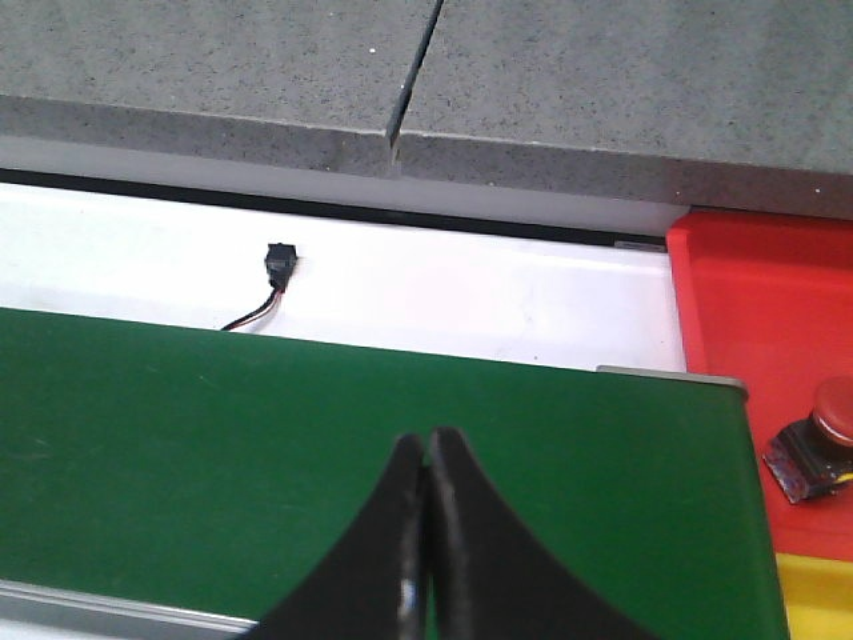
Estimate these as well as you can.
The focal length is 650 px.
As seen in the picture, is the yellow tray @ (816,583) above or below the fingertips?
below
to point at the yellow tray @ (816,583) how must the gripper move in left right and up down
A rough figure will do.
right by 194 millimeters, then down by 177 millimeters
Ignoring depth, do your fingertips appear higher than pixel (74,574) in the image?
yes
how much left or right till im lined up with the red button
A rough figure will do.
right by 207 millimeters
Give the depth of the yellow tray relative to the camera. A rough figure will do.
roughly 333 millimeters
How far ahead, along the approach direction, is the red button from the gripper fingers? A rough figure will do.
roughly 206 millimeters
